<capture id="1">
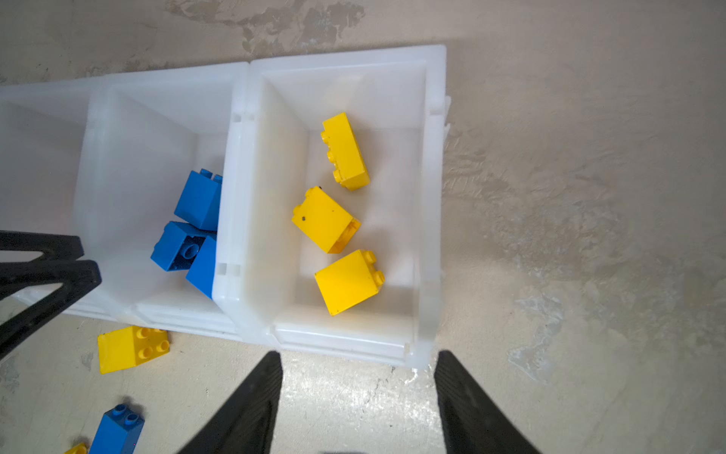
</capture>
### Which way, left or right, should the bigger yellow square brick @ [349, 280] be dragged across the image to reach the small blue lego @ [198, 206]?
left

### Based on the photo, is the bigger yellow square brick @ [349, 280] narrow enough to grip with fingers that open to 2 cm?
no

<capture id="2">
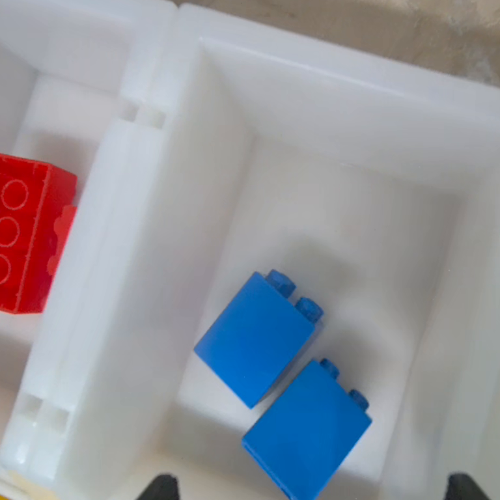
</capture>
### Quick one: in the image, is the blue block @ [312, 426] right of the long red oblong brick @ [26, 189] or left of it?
right

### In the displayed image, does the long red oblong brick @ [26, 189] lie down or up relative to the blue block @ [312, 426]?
up

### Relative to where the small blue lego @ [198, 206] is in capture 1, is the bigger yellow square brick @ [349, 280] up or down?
down

